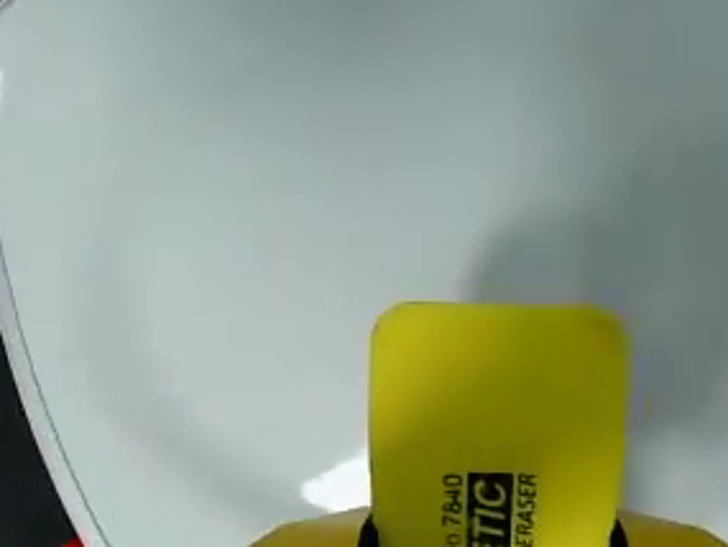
[request] So how much further back is pixel x=100, y=328 than pixel x=708, y=60, then? Use centimetres. No need to be exact. Digits only.
[reply] 6
[request] Camera-to-pixel x=369, y=93 range? Use centimetres. No need to be exact. Digits only.
[reply] 18
[request] Pixel x=121, y=182 to pixel x=264, y=272, how far? Use centimetres. No need to be exact. Digits only.
[reply] 8
[request] Find which of pixel x=121, y=182 and pixel x=249, y=440 lies farther from the camera.
[reply] pixel x=121, y=182
[request] How much distance lies between pixel x=100, y=328 and pixel x=249, y=440, point to point? Use centimetres. No need to be exact. Digits only.
[reply] 8
[request] How far does the camera sit from pixel x=264, y=272? Use centimetres. No need to be exact. Digits only.
[reply] 18
[request] What is the direct line distance between pixel x=369, y=93 and pixel x=320, y=159? Use centimetres. No need to be exact. Digits only.
[reply] 3
